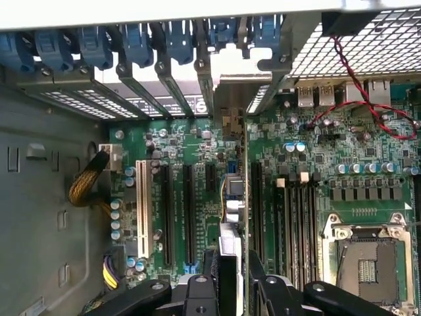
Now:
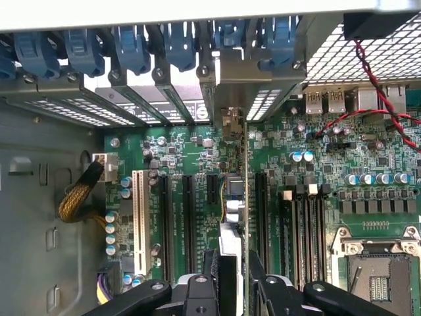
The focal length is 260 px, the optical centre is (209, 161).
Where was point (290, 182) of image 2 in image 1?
[283, 171]
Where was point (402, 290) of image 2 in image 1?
[388, 272]
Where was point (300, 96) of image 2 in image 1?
[292, 90]
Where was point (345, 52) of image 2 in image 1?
[329, 47]
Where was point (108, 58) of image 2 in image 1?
[116, 53]
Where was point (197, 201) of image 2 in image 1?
[196, 189]
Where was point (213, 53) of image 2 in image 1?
[209, 48]
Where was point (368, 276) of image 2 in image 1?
[356, 260]
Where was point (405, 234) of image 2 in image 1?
[392, 220]
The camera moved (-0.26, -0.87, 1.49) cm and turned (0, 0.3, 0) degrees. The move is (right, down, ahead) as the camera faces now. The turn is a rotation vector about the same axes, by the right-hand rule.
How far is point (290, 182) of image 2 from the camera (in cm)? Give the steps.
In image 1: (283, 171)
Lens distortion: small
Without the rotation = (283, 171) rotated by (0, -0.3, 0) degrees = (282, 171)
Shift in y = 171 - 182 = -11 px
Pixels from centre = 171 - 161 = 10 px
Depth = (focal length * move down - pixels from centre * move ahead) / shift = (260 * (-0.87) - 10 * 1.49) / (-11) = (-226.2 - 14.9) / (-11) = -241.1 / (-11) = 21.9 cm
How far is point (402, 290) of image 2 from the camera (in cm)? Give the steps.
In image 1: (388, 272)
Lens distortion: small
Without the rotation = (388, 272) rotated by (0, -0.3, 0) degrees = (386, 272)
Shift in y = 272 - 290 = -18 px
Pixels from centre = 272 - 161 = 111 px
Depth = (focal length * move down - pixels from centre * move ahead) / shift = (260 * (-0.87) - 111 * 1.49) / (-18) = (-226.2 - 165.39) / (-18) = -391.59 / (-18) = 21.8 cm
